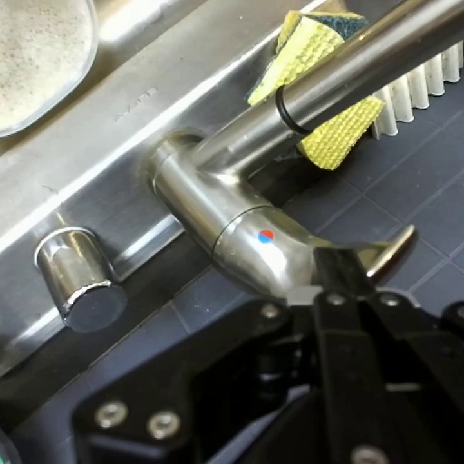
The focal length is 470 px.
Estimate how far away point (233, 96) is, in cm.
34.6
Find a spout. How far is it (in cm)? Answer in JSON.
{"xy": [355, 67], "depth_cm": 22.0}
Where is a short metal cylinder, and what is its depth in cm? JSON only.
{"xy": [78, 277], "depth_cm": 30.3}
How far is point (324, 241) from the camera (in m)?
0.258
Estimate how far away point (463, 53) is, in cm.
47.5
